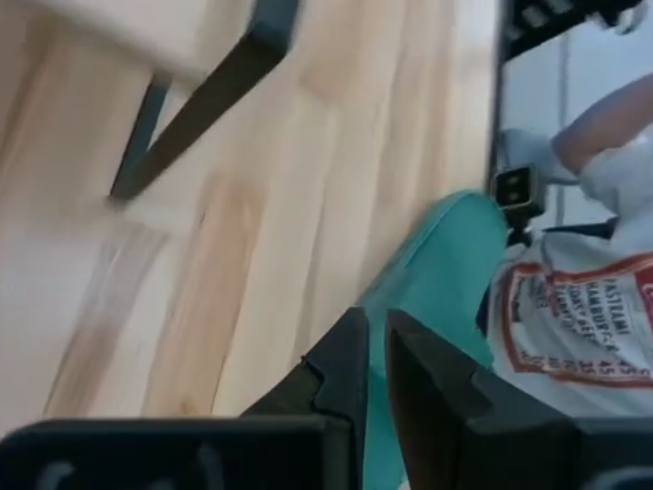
what depth is pixel (525, 195) at
415 millimetres
How far does pixel (199, 237) lie from the point of view of this shot?
272 millimetres
For this image, determine the depth of pixel (62, 179).
234 millimetres
Give the depth of pixel (119, 294) relative to the camera.
241 millimetres
